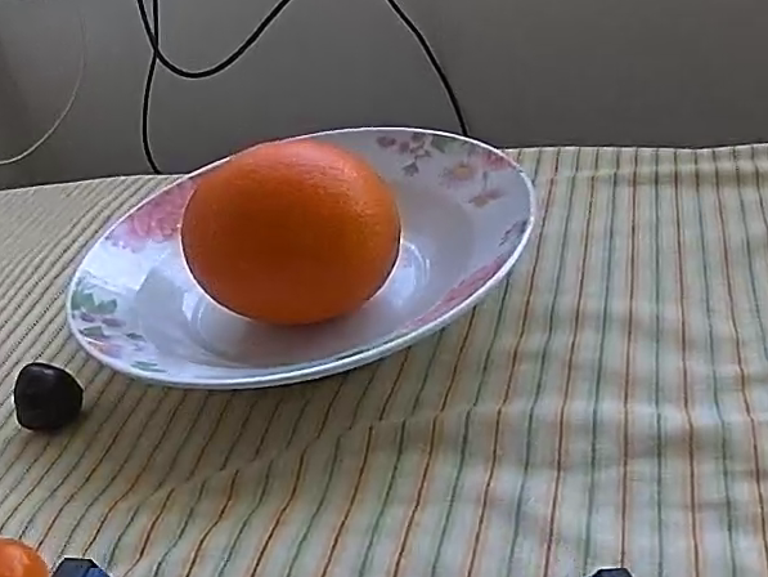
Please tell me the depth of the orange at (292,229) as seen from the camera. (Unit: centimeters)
Around 25.1 cm
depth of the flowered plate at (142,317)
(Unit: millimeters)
Around 293 mm
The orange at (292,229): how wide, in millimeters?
Around 77 mm
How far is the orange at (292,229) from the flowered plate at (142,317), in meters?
Around 0.077 m
